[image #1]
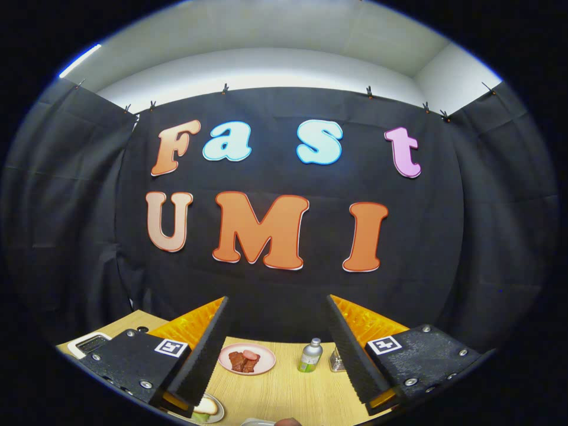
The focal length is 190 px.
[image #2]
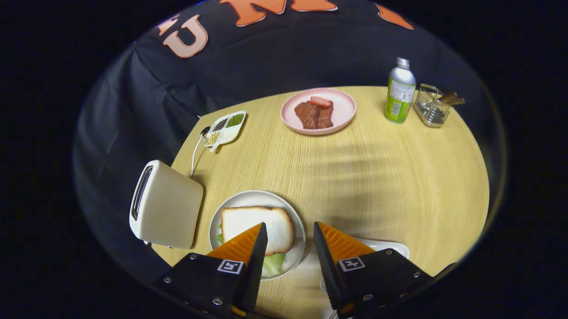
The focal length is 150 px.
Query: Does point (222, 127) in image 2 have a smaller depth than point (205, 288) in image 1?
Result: yes
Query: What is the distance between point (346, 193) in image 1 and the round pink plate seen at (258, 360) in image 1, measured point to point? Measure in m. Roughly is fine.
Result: 0.79
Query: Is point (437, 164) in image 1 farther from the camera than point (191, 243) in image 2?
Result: yes
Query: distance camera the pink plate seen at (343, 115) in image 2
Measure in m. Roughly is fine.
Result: 0.34
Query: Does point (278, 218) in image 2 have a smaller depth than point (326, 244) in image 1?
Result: yes
